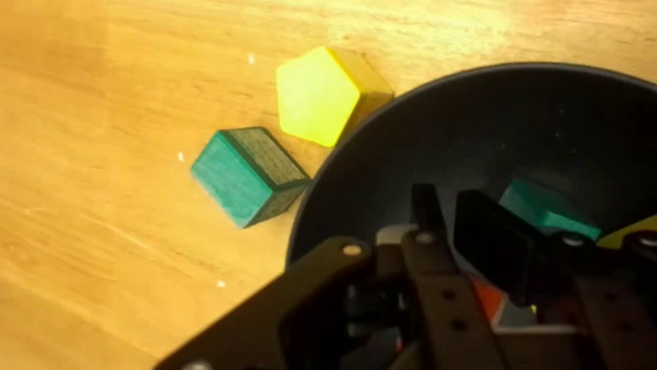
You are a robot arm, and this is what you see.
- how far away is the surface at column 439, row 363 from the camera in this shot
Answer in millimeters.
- I'd estimate 75 millimeters.
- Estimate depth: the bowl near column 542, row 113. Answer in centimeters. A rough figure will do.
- Its depth is about 17 centimeters.
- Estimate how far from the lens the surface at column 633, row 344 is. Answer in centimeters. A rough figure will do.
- Its depth is about 8 centimeters.
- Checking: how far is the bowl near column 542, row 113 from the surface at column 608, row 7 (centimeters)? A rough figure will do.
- I get 6 centimeters.
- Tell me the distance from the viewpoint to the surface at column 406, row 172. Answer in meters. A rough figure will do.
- It's 0.19 meters away.
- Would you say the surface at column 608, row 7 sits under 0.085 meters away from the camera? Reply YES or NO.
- NO
